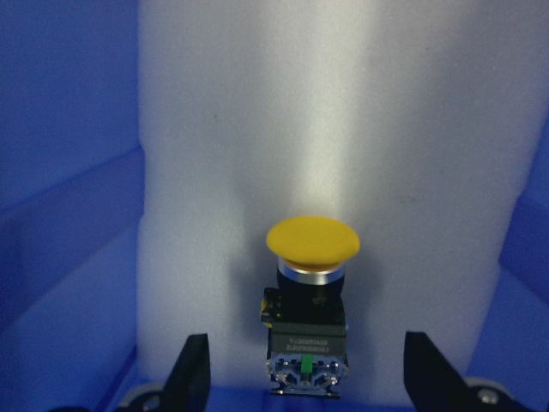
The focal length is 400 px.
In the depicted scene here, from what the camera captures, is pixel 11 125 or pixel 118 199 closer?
pixel 11 125

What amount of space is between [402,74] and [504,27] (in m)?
0.043

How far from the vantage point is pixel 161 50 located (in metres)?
0.171

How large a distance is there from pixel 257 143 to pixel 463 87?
0.299ft

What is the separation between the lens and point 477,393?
107mm

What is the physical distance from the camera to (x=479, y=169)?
0.586ft

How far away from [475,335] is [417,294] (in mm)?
39

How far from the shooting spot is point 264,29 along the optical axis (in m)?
0.166

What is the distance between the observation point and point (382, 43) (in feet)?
0.542

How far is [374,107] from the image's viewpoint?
0.569 ft

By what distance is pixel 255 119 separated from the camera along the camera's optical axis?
17.8cm

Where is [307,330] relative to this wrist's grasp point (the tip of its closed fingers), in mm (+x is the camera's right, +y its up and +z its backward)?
(2, 4, -12)

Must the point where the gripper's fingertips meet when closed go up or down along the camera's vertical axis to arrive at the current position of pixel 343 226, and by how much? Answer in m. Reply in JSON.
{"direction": "up", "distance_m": 0.048}

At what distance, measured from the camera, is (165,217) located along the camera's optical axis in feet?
0.637

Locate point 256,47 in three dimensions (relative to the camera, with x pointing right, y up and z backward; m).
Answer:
(-0.009, 0.067, -0.169)

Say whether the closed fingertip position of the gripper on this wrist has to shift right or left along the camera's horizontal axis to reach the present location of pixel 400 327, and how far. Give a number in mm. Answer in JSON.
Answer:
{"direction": "right", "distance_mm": 52}

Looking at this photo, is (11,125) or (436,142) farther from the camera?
(436,142)

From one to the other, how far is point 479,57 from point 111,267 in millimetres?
179

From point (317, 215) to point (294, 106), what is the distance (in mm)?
52

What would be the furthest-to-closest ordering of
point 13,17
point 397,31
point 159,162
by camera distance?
point 159,162 → point 397,31 → point 13,17

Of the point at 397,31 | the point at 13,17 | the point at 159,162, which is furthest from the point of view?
the point at 159,162

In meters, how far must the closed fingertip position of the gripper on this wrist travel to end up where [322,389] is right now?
0.039

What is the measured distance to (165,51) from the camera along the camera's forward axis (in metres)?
0.171

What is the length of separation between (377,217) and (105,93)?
5.01 inches

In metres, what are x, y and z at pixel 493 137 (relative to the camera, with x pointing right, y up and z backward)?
(0.095, 0.030, -0.174)

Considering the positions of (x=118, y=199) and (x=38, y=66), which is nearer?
(x=38, y=66)

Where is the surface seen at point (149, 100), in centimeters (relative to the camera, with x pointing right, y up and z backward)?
(-5.6, 4.7, -17.7)
